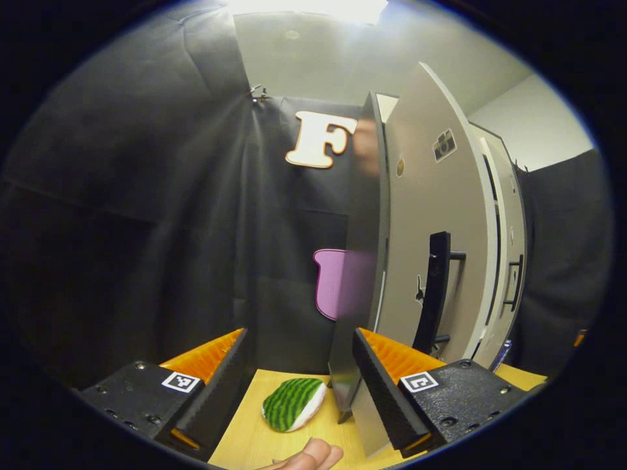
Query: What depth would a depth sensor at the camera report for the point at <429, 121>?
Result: about 229 mm
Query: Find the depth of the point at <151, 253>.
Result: about 306 mm
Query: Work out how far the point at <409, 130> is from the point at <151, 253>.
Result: about 542 mm
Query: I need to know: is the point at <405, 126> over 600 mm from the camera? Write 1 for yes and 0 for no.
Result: 0
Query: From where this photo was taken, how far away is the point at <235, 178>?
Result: about 653 mm
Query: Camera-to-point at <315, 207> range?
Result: about 740 mm
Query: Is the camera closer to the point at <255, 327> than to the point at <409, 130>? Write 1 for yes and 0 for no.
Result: 0
